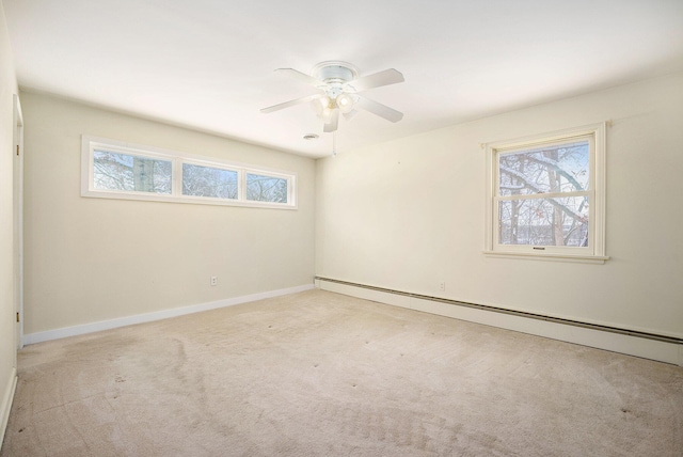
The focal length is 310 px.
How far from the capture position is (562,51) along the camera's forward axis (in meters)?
2.28

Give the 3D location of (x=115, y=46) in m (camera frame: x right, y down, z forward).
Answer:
(-1.62, -1.30, 2.23)

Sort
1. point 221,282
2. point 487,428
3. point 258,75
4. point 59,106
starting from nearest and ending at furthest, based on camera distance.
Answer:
point 487,428 < point 258,75 < point 59,106 < point 221,282

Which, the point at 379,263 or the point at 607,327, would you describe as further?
the point at 379,263

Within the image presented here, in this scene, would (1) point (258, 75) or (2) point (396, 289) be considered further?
(2) point (396, 289)

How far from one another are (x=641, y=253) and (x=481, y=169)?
1.66 metres

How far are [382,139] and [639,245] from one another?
10.1 feet

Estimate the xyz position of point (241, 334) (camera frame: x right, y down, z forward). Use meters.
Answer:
(-1.04, 1.11, 3.25)

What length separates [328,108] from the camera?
8.64 ft

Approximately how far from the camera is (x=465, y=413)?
74.0 inches

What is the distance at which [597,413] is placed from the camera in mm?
1888

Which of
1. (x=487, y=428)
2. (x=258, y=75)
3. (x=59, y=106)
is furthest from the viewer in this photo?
(x=59, y=106)

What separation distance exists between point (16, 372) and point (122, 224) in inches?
64.5

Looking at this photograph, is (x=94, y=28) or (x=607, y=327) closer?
(x=94, y=28)

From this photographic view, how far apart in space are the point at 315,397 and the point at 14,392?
200cm

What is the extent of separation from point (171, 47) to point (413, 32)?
5.63 ft

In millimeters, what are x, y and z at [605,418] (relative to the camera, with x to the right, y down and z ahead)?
(1567, 1124, 1846)

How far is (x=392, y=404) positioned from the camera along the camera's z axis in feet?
6.49

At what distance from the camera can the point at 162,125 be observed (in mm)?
3852

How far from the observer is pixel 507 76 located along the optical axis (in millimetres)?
2648

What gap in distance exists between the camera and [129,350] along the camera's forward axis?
281 centimetres

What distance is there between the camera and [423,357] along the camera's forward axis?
8.93 feet

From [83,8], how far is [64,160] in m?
1.95
